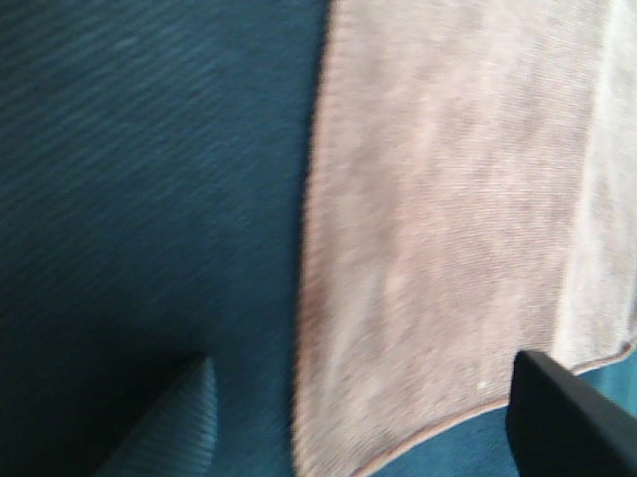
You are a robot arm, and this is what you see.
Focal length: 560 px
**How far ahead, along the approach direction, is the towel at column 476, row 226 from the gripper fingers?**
It's 7.2cm.

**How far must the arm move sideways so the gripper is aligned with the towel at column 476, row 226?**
Estimate: 4.0cm to the right.

